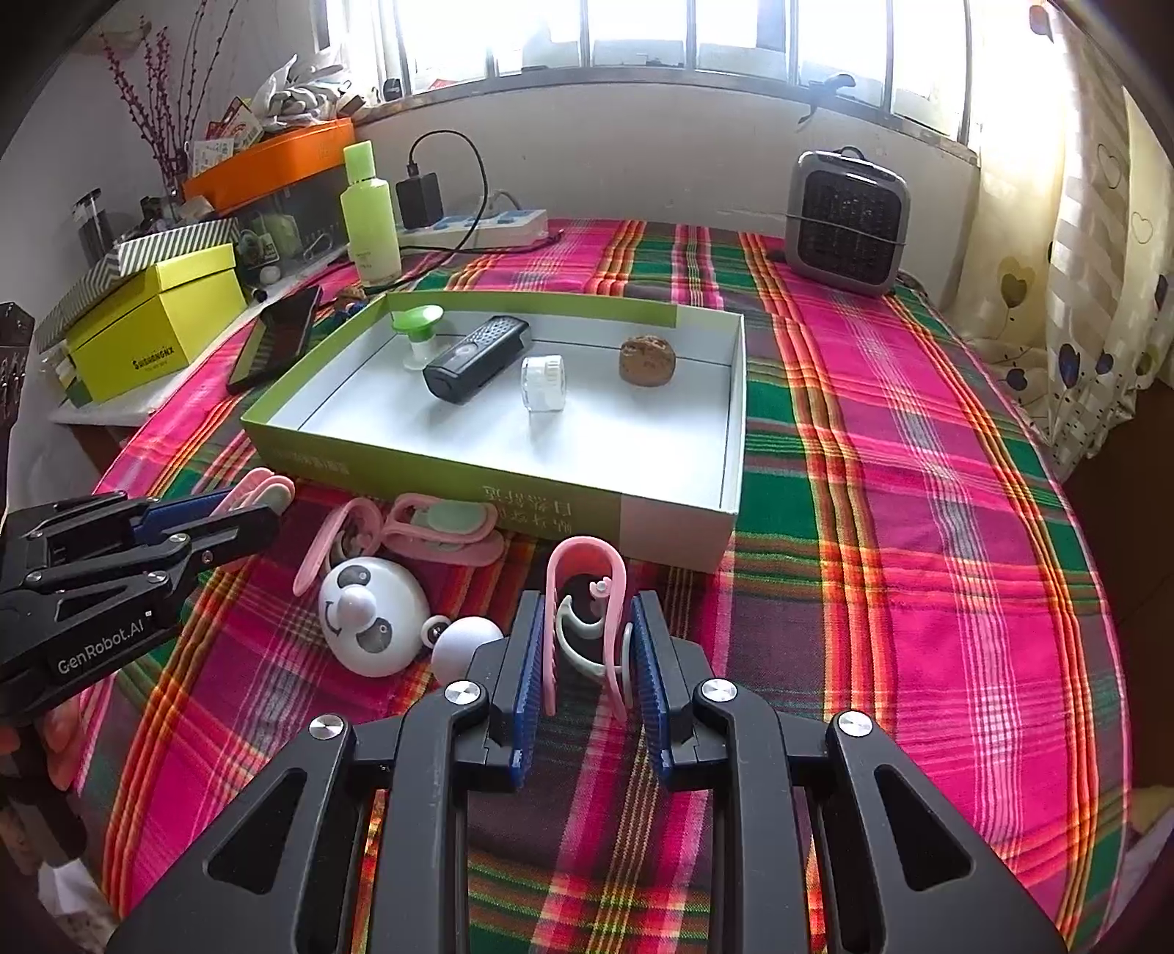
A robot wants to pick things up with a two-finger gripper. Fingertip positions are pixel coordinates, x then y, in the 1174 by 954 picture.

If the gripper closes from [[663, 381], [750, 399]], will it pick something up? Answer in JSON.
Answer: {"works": false, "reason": "finger_hits_object"}

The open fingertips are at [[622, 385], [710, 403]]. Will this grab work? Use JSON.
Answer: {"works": false, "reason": "slips"}

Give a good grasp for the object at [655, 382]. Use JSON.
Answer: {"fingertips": [[595, 377], [692, 369]]}

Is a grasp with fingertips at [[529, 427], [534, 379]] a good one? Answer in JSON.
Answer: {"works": true}

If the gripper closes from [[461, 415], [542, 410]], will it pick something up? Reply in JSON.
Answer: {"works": false, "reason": "finger_hits_object"}

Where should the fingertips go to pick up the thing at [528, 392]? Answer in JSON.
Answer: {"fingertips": [[505, 404], [586, 398]]}

